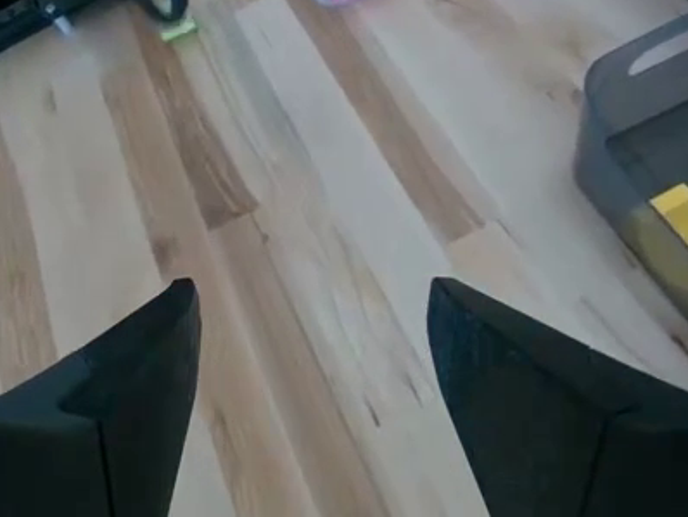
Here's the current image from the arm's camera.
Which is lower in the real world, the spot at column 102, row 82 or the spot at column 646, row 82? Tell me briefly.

It's the spot at column 102, row 82.

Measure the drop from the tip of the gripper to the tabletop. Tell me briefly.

The drop is 0.234 metres.

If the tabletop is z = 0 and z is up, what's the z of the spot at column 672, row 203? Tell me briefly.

It's 0.033 metres up.

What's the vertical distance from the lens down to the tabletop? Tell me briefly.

The camera is at 0.339 metres.

